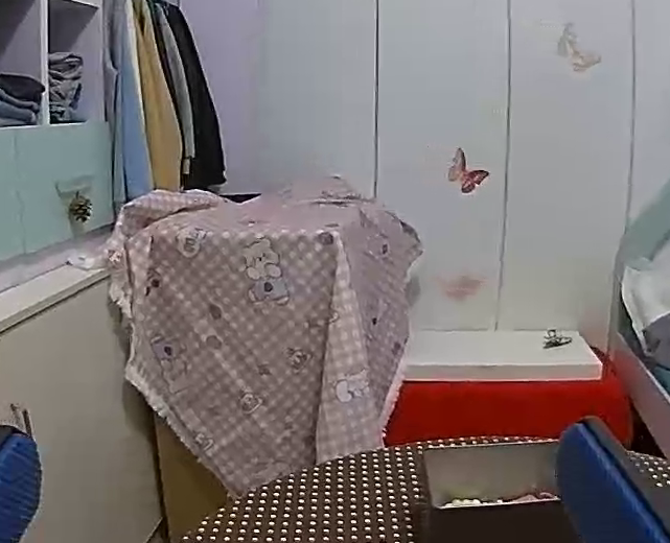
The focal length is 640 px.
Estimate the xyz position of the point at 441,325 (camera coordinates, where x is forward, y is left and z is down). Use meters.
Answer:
(2.020, -0.337, 0.170)

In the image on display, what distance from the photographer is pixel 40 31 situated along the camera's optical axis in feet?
3.705

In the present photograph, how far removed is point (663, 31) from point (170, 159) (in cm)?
151.0

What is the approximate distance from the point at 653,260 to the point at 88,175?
1.636 m

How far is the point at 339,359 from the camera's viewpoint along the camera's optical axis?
4.063 ft

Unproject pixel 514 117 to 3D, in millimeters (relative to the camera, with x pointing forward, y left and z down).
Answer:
(1852, -543, -458)

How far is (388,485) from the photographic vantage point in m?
0.602

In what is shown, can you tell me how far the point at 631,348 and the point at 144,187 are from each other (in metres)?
1.407

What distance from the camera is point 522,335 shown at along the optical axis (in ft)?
6.334

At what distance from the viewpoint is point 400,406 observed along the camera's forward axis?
5.618ft

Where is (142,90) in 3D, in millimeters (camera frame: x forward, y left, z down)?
(1447, 455, -431)

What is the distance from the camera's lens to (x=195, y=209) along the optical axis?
1.494m

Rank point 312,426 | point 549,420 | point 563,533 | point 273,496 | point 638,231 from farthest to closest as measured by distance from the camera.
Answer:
point 638,231
point 549,420
point 312,426
point 273,496
point 563,533

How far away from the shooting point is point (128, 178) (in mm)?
1437

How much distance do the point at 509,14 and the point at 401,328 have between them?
98.4cm

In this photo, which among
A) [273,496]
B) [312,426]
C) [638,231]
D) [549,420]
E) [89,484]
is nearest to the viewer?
[273,496]

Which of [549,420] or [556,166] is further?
[556,166]

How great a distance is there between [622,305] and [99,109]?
1569 millimetres

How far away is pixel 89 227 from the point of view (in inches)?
52.17

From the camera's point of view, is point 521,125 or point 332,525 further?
point 521,125

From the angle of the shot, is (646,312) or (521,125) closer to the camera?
(646,312)

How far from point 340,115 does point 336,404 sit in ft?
3.277

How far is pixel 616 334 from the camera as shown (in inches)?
74.49
